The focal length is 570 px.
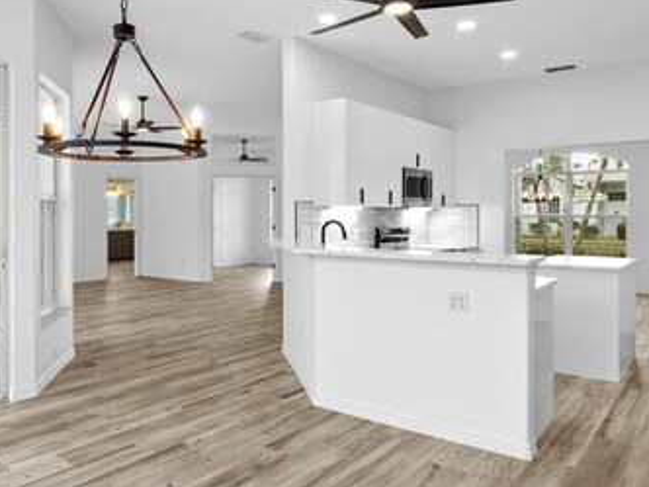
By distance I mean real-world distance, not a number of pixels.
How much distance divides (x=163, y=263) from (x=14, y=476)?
27.3 ft

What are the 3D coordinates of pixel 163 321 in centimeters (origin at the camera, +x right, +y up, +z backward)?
(-196, -94, -665)

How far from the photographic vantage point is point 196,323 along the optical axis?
6627 millimetres

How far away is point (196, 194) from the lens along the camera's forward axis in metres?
10.2

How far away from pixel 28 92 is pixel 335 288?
2.57 meters

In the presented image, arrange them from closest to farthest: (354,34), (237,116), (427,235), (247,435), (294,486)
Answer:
(294,486) < (247,435) < (354,34) < (427,235) < (237,116)

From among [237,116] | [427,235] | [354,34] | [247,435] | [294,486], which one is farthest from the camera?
[237,116]

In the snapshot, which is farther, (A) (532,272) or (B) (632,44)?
(B) (632,44)

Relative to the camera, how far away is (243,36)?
17.7ft

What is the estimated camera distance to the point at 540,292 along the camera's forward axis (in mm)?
3637

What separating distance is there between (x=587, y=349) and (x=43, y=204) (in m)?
4.55

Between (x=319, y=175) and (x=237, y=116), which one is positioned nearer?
(x=319, y=175)

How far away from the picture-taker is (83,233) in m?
9.95

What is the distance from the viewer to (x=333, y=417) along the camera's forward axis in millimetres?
3709

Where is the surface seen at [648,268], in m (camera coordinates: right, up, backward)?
(5.04, -0.39, -9.91)

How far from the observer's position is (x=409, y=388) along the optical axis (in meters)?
3.60

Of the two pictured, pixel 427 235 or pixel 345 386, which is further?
pixel 427 235

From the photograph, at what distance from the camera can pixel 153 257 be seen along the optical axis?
10907 mm

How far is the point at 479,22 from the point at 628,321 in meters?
2.88

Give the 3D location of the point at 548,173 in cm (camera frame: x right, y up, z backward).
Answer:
(308, 100, -855)

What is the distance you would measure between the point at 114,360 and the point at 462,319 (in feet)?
10.0

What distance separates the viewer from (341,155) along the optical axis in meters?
5.51

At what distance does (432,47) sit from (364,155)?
1.37m
